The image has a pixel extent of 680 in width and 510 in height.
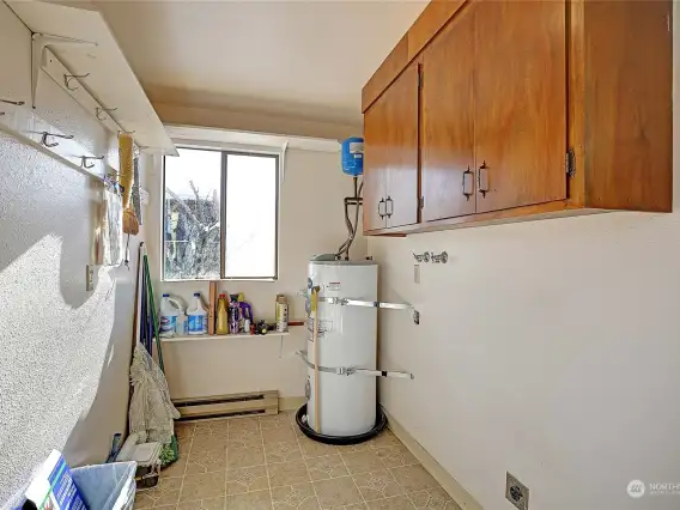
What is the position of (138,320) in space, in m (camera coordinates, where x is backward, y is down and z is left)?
(-2.53, 0.47, 1.45)

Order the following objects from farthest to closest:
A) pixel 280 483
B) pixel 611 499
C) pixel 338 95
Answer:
pixel 338 95
pixel 280 483
pixel 611 499

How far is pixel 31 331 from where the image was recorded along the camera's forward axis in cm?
121

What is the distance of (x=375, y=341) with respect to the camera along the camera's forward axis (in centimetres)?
282

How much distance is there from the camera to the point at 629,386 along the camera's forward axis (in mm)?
1155

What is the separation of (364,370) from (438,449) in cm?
74

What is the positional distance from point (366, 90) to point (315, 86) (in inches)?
16.8

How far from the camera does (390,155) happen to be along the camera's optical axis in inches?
76.0

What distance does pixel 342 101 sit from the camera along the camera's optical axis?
106 inches

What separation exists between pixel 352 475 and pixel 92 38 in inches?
102

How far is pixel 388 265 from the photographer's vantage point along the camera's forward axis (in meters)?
2.92

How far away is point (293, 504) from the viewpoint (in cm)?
200

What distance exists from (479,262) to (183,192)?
2.41m

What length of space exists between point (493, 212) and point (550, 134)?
29 cm

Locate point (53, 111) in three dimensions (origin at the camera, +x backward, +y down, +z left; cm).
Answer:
(-137, -56, 112)

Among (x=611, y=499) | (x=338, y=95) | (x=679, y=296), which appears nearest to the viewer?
(x=679, y=296)

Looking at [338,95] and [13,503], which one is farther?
[338,95]

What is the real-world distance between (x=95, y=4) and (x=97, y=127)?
0.55m

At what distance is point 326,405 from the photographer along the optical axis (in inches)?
105

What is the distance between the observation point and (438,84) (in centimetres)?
150

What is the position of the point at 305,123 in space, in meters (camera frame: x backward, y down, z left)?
(-3.07, -1.13, 0.30)

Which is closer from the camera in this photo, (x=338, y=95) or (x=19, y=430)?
(x=19, y=430)

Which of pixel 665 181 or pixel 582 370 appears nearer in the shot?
pixel 665 181
